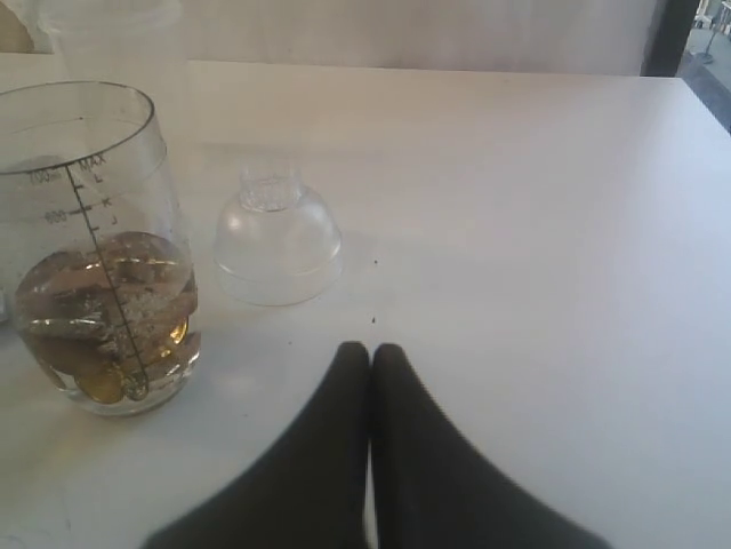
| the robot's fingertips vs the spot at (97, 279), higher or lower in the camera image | lower |
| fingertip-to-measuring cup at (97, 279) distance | 166 mm |
